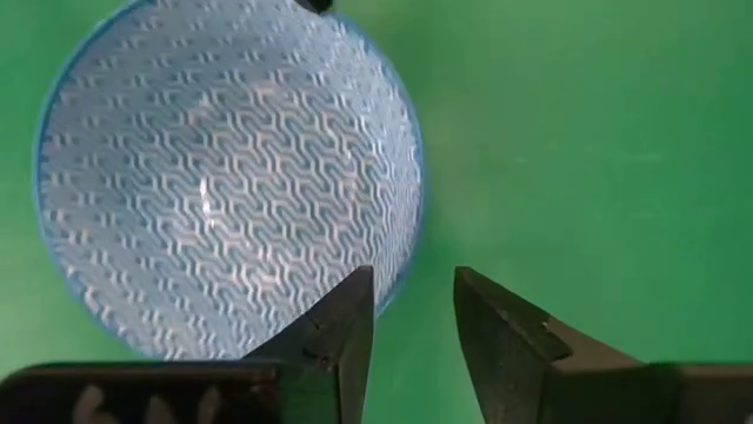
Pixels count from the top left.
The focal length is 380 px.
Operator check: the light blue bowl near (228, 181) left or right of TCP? left
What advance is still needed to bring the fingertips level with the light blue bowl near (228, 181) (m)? 0.062 m
